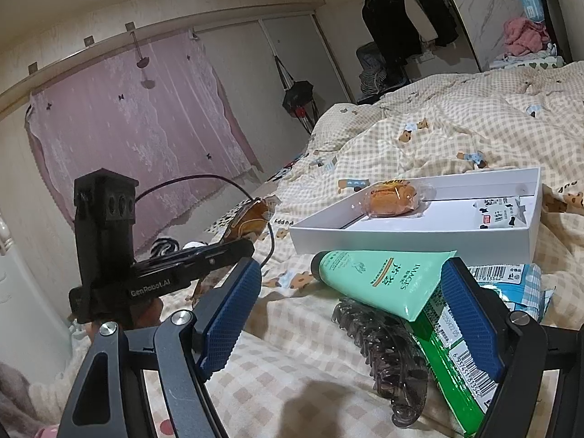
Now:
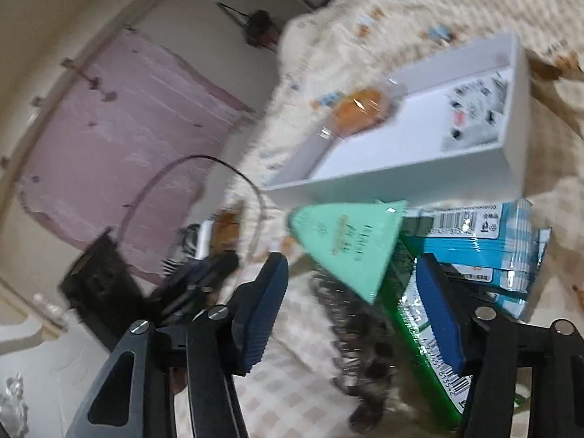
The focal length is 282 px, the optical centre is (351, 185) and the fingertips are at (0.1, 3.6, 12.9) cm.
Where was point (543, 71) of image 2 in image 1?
[552, 204]
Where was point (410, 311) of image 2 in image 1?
[443, 334]
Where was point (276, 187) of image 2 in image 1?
[307, 229]
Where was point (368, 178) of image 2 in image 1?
[407, 236]
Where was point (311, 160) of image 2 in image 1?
[340, 222]
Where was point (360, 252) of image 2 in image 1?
[407, 283]
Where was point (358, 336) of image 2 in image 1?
[393, 352]
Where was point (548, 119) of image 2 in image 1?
[550, 238]
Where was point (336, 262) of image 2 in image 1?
[374, 292]
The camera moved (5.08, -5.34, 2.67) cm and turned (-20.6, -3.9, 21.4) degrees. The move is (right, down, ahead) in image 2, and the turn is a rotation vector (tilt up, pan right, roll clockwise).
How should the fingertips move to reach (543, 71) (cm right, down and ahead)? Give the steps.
Same point in image 1: (552, 204)
Lens distortion: too large to triangulate
Estimated depth ≈ 21.1 cm
Right of the camera ≈ 18.8 cm
Down from the camera ≈ -11.2 cm
From the fingertips = (right, down, depth) − fingertips = (18.8, -11.2, 21.1) − (0.1, 3.6, 12.9) = (18.7, -14.8, 8.2) cm
Would closing now pinch that exact spot? no
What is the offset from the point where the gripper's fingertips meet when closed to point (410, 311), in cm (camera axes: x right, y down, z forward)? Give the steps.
Same point in image 1: (443, 334)
Lens distortion: significant, but it mostly cancels in the depth
Without the rotation = (443, 334) rotated by (20.6, 3.9, -21.4) degrees = (482, 183)
Disparity in y = 183 − 311 = -128 px
Pixels from centre = 183 − 185 = -2 px
Depth = (focal length × move down − pixels from centre × move ahead) / disparity = (282 × (-5.34) − (-2) × 2.67) / (-128) = (-1505.88 − (-5.34)) / (-128) = -1500.54 / (-128) = 11.7 cm
Right of the camera ≈ 2.7 cm
Down from the camera ≈ 5.7 cm
From the fingertips = (right, down, depth) − fingertips = (2.7, 5.7, 11.7) − (0.1, 3.6, 12.9) = (2.6, 2.1, -1.2) cm
Would closing now pinch that exact spot? maybe
